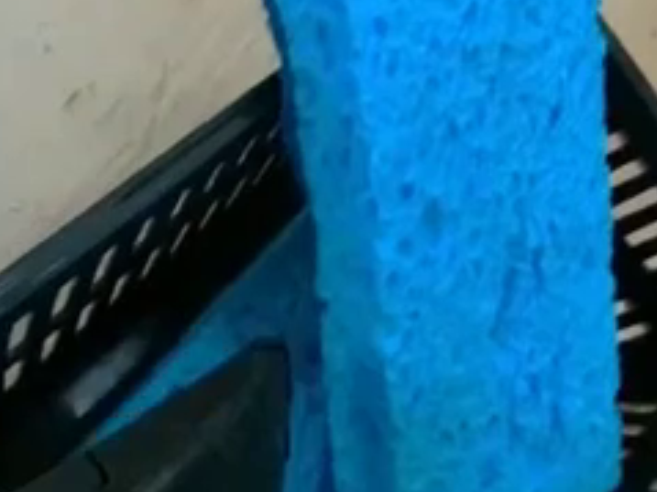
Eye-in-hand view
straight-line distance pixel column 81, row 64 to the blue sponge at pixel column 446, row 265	85mm.
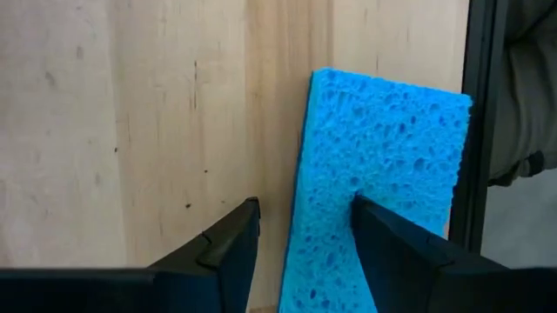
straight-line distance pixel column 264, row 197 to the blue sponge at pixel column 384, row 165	45mm.
